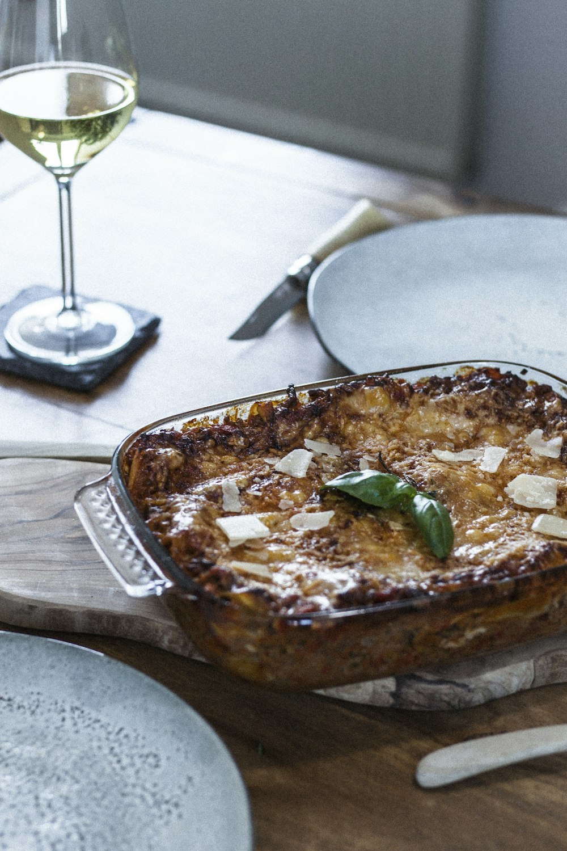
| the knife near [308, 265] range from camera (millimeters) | 1093 |
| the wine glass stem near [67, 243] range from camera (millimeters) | 1017 |
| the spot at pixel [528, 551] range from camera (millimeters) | 750 |
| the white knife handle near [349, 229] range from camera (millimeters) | 1144 |
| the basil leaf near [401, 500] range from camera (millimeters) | 778 |
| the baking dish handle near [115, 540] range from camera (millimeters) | 756 |
